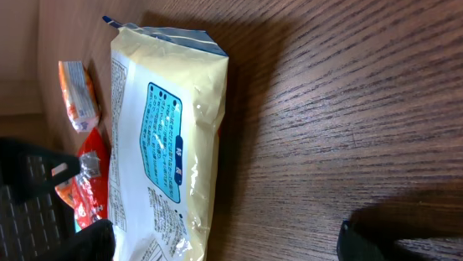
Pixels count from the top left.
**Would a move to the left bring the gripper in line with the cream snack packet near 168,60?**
yes

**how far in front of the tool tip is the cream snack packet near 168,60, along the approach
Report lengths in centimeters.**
5.8

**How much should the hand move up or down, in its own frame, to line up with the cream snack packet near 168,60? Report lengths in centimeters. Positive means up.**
4.9

